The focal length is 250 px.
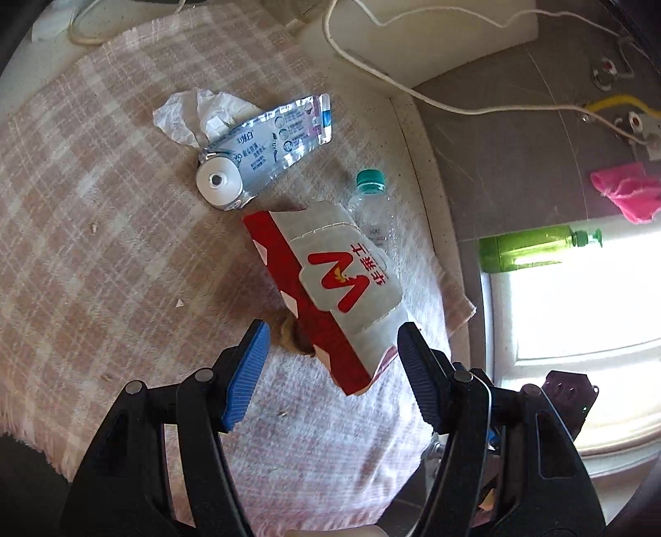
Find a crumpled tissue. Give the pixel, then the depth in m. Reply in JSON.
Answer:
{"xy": [190, 116], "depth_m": 0.149}

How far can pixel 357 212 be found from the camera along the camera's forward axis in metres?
0.278

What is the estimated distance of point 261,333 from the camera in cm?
11.0

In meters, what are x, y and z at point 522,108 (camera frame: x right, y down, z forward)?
(0.271, -0.219, 0.235)

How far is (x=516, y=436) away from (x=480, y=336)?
51.0 centimetres

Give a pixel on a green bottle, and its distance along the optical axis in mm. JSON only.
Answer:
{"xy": [529, 248], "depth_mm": 408}

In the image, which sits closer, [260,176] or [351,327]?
[351,327]

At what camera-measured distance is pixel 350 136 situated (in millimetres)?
299

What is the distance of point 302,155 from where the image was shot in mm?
237

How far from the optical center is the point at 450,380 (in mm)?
72

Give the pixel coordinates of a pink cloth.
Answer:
[628, 190]

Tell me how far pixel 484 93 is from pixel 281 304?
49.0 centimetres

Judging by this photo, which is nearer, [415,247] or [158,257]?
[158,257]

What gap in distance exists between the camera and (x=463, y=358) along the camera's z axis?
48.8cm

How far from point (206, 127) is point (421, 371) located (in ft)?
0.663

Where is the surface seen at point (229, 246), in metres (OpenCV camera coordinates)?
(-0.076, -0.011, 0.178)

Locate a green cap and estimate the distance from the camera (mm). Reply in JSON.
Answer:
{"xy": [371, 180], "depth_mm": 263}

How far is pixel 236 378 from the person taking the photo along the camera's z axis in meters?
0.076

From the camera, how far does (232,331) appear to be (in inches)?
6.77

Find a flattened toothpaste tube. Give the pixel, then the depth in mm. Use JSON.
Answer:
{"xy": [269, 141], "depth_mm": 204}

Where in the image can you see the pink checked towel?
(103, 227)

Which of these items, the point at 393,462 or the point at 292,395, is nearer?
the point at 292,395

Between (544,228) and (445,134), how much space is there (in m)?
0.273
